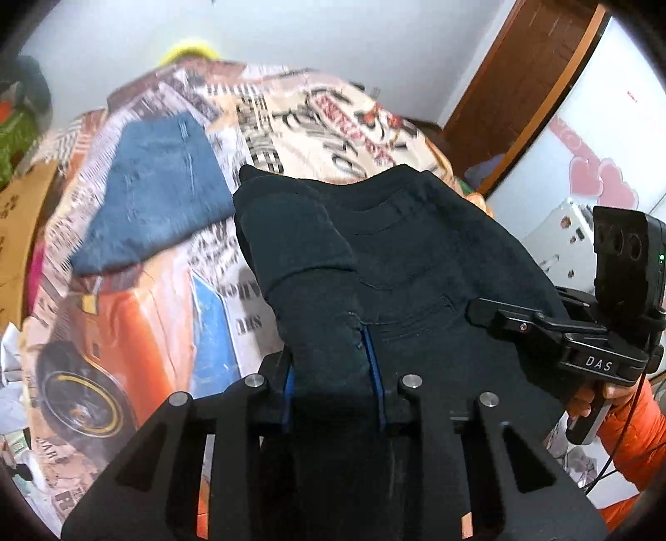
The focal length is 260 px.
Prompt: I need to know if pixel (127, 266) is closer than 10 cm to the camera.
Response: no

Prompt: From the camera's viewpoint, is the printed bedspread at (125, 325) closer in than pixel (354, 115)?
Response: yes

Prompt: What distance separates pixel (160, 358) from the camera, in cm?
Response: roughly 19.5 cm

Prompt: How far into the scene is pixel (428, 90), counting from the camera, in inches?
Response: roughly 64.8 in

